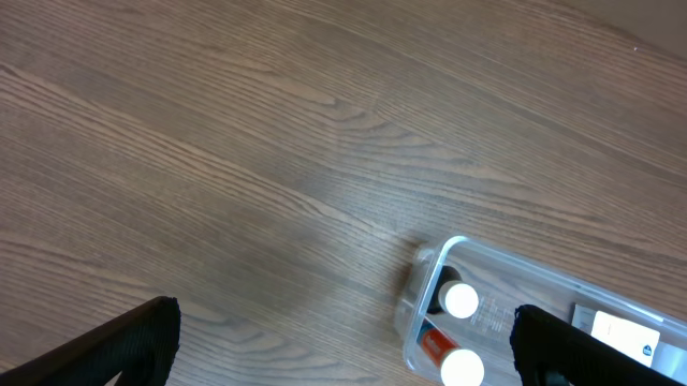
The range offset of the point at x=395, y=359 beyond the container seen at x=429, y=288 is 79 millimetres.
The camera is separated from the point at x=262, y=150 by 409 millimetres.
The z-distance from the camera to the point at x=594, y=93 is 459 millimetres.
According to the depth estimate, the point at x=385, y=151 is 423 millimetres from the camera.
